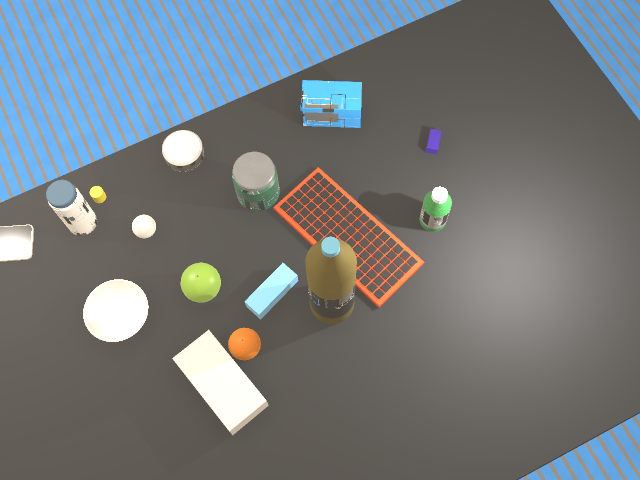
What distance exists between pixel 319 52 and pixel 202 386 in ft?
4.727

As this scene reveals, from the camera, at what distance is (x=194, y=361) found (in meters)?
1.501

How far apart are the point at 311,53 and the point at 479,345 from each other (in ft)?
4.493

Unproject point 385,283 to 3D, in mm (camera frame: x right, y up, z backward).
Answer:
(129, -86, -1583)

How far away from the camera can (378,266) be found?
159.7 cm

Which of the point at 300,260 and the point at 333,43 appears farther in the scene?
the point at 333,43

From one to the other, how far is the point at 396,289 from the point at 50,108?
148.5 cm

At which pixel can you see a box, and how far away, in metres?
(331, 103), 1.670 metres

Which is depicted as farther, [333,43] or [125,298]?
[333,43]

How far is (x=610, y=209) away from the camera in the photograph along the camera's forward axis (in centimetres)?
165.0

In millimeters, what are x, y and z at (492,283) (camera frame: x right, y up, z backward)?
(342, -86, -1596)

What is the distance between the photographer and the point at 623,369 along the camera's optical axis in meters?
1.528

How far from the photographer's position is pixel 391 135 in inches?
67.88

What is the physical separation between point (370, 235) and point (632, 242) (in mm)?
529

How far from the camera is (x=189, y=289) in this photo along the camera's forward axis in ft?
5.052

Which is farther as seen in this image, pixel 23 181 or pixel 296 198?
pixel 23 181

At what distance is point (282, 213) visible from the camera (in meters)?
1.647

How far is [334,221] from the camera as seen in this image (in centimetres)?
163.8
